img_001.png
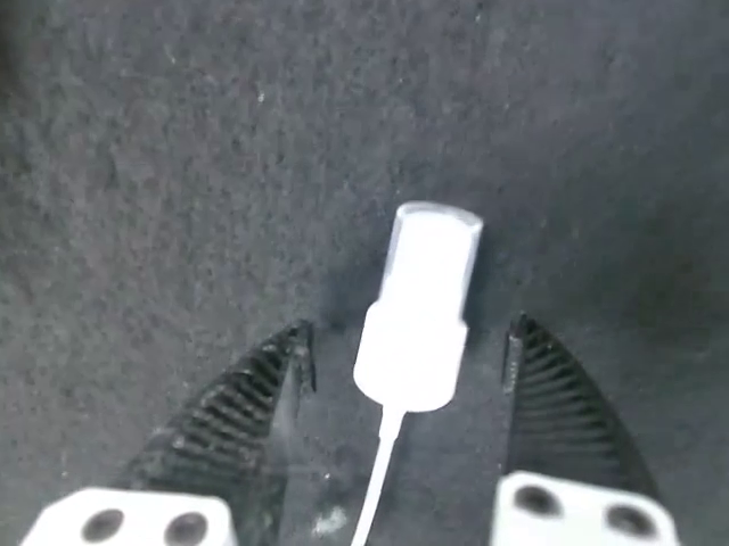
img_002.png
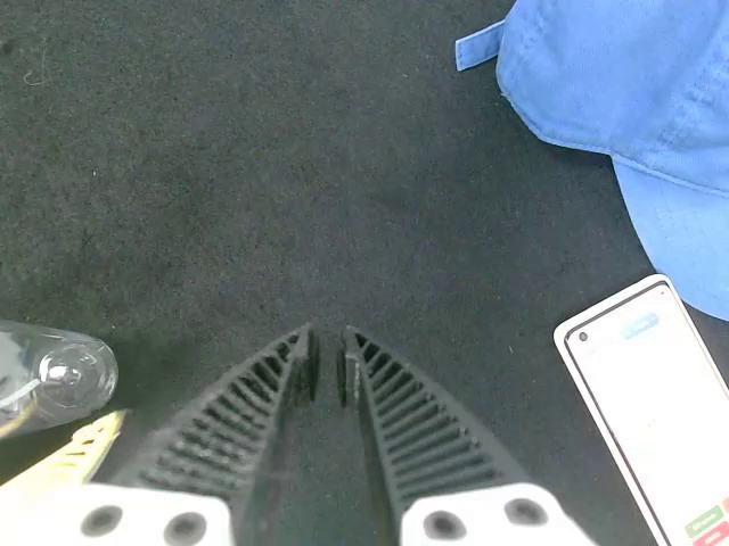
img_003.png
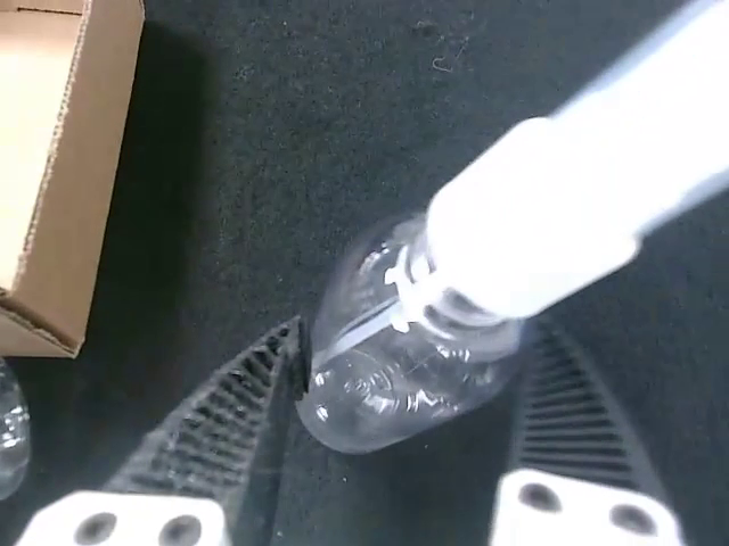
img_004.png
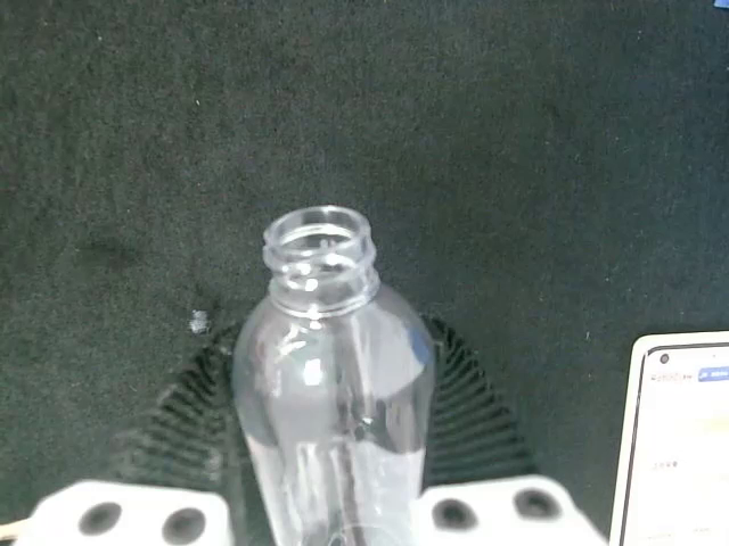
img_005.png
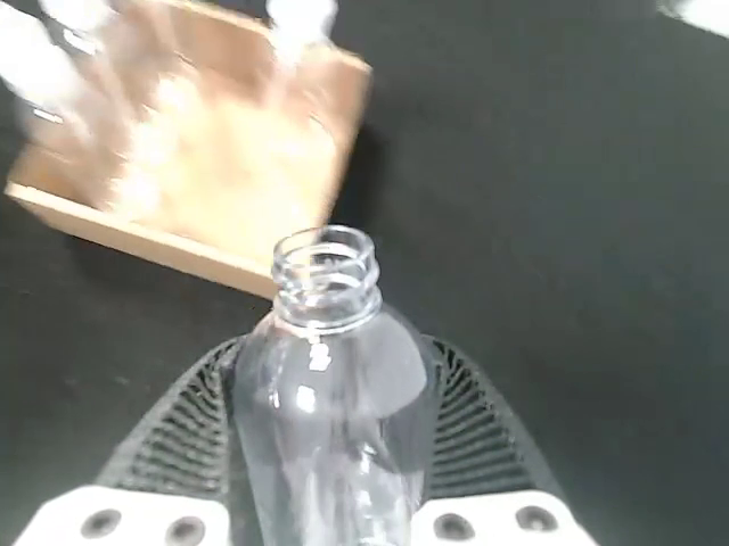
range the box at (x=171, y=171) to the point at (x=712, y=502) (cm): 38
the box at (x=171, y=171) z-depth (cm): 33
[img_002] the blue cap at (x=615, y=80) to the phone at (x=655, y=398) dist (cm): 16
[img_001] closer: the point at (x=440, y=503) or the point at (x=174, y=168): point at (x=174, y=168)
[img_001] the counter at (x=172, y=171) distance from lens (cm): 11
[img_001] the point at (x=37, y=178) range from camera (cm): 11
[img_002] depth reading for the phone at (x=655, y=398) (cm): 27
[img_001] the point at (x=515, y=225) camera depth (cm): 11
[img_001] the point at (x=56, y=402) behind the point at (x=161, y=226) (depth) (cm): 2
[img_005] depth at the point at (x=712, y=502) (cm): 30
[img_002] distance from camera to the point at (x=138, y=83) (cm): 26
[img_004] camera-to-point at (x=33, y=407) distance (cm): 21
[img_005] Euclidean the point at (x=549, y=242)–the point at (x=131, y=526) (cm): 31
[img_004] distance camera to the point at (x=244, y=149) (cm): 20
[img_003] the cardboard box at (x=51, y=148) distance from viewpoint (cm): 14
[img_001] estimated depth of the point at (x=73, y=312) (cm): 13
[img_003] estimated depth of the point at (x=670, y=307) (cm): 19
